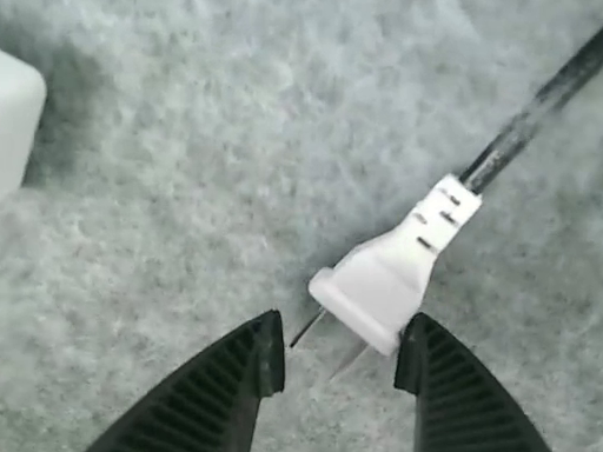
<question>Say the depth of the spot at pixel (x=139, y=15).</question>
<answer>10.6 cm</answer>
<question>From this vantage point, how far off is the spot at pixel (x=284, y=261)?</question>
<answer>12.5 cm</answer>
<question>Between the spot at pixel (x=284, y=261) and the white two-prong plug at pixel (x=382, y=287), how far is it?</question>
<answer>2.5 cm</answer>
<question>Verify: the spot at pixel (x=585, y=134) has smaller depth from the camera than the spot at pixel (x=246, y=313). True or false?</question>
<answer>True</answer>
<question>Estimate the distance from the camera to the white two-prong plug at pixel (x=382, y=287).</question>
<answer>11.3 cm</answer>
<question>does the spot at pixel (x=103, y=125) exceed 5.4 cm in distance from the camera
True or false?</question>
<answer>True</answer>
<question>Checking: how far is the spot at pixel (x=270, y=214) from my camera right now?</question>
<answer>12.1 cm</answer>
